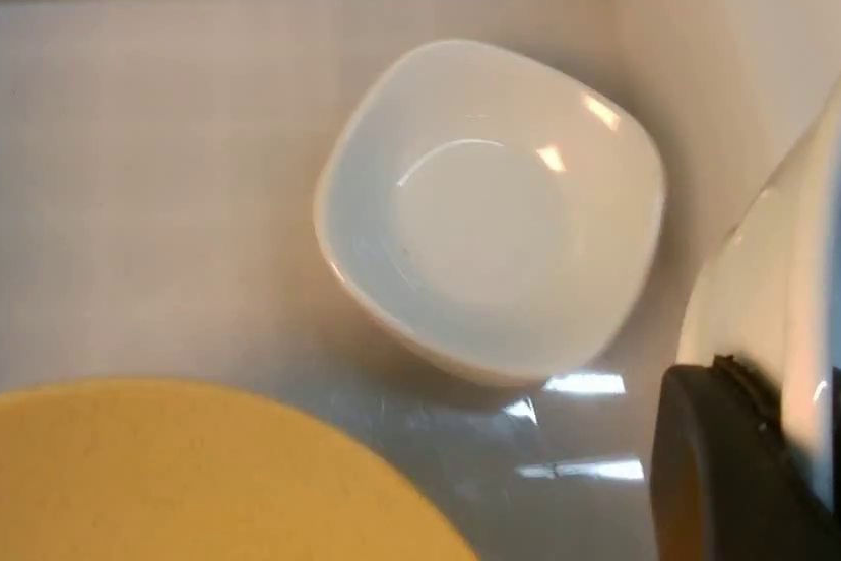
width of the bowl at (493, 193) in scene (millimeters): 127
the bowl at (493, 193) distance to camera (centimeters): 37.2
